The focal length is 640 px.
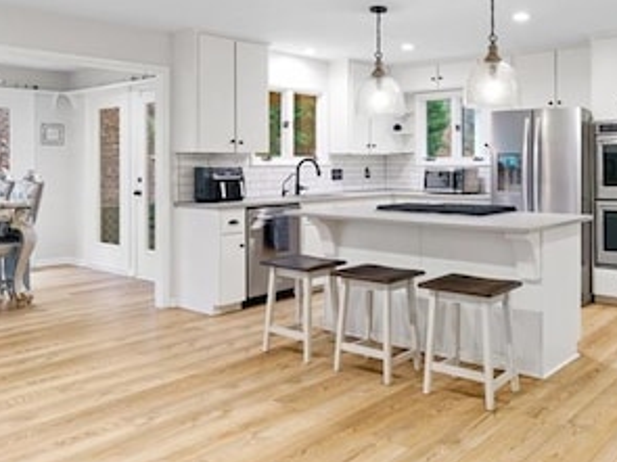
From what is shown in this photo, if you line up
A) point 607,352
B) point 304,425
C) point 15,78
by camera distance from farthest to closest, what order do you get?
point 15,78 → point 607,352 → point 304,425

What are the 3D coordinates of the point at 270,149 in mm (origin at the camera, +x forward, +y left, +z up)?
(6518, 350, 839)

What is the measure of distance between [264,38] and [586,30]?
2775 millimetres

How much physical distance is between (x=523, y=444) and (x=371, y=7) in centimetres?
302

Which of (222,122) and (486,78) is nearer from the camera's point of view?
(486,78)

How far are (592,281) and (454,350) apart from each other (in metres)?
2.12

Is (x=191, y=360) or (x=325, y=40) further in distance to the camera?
(x=325, y=40)

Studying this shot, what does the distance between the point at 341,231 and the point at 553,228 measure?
4.94ft

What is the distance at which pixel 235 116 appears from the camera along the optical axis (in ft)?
18.5

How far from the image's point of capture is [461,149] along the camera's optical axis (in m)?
6.58

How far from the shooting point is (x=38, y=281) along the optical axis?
23.7ft

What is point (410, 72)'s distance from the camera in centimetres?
673

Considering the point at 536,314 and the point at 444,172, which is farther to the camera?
the point at 444,172

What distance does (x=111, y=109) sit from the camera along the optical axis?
299 inches

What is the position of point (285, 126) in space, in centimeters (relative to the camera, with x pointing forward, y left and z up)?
(660, 21, 109)

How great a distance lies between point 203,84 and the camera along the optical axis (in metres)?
5.41

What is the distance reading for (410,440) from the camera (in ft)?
9.26

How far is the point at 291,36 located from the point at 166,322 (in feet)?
8.46

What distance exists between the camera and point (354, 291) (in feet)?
14.4

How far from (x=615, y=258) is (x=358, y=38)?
293cm

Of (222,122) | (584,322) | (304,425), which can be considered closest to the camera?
(304,425)

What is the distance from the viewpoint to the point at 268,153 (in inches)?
250

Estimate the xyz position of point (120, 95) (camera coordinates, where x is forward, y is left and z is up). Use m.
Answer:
(7.36, 2.04, 1.53)
